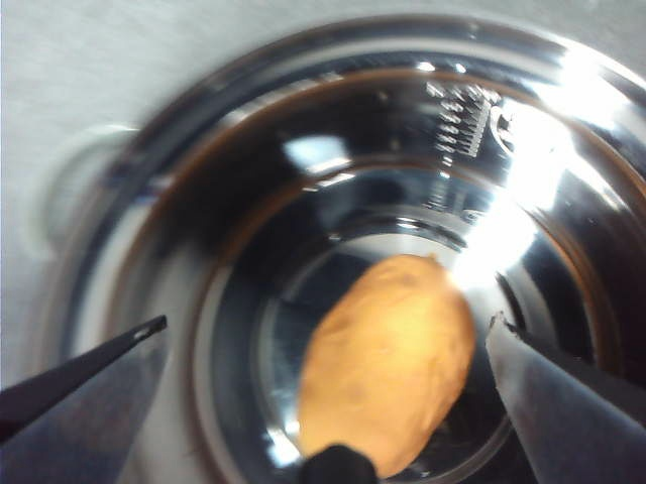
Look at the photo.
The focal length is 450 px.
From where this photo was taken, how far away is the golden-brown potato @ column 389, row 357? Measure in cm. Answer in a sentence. I'd estimate 16.1 cm.
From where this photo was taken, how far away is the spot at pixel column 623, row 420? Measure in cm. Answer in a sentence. I'd estimate 8.2 cm.
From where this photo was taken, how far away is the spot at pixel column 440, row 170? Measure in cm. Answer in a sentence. I'd estimate 23.0 cm.
